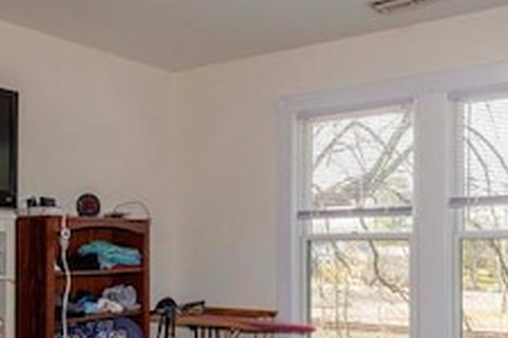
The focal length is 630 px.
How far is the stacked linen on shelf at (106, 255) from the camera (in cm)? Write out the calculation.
Edge pixels: (69, 257), (142, 258)
True span ≈ 41.3 cm
Span in pixels = sqrt((142 - 69)^2 + (258 - 257)^2) = 73 px
Depth = focal length * true span / span in pixels = 630 * 41.3 / 73 = 356.4 cm
